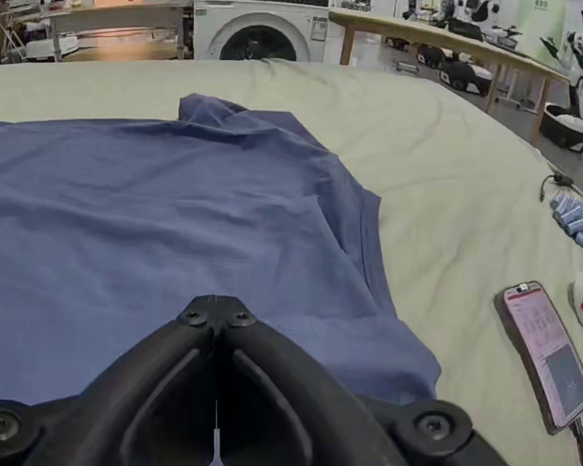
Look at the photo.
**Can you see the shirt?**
Yes

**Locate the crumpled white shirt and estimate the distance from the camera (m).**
Crumpled white shirt not found

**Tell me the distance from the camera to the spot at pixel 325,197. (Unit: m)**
0.340

